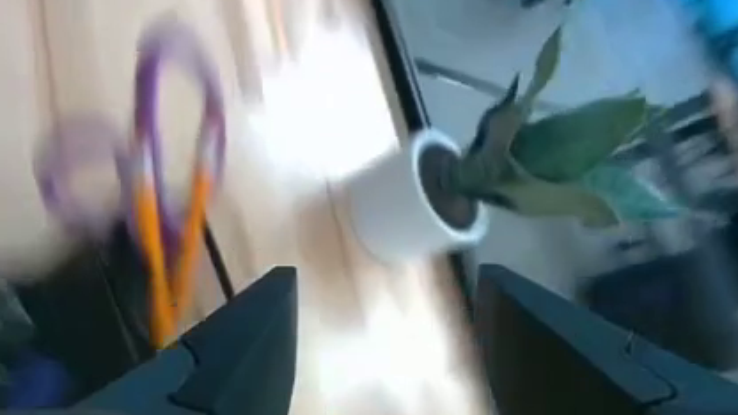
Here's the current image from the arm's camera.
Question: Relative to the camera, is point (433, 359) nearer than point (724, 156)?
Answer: Yes.

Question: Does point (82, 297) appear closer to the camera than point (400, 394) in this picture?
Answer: Yes.

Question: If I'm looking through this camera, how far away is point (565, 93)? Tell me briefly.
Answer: Roughly 3416 mm from the viewpoint.

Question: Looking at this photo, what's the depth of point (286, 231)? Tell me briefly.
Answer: The depth is 426 mm.

